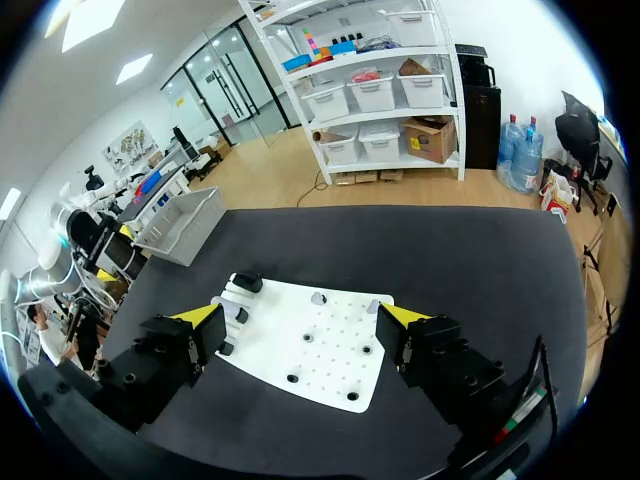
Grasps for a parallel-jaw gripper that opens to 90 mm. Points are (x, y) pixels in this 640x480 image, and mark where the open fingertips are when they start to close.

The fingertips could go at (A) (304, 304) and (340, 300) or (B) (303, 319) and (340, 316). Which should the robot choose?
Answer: A

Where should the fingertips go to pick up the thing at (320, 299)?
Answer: [[310, 312], [333, 295]]

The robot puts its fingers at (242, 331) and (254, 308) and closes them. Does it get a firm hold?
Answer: Yes

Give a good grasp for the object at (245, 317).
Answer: [[243, 335], [253, 304]]

